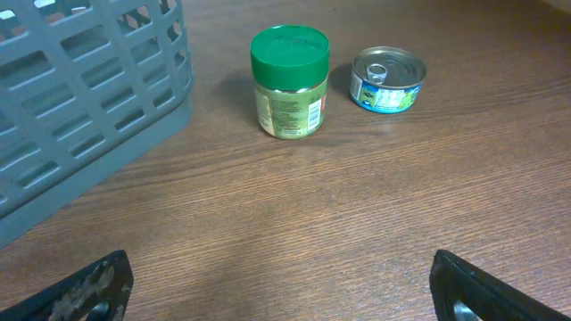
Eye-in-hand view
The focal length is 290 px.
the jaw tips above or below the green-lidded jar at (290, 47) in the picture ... below
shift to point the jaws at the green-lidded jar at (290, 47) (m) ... 0.00 to the right and 0.06 up
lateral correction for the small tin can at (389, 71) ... right
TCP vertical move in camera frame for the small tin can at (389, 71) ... up
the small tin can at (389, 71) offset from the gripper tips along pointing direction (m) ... 0.24
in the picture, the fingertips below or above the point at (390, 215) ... below
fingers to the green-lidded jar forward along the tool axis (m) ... 0.18
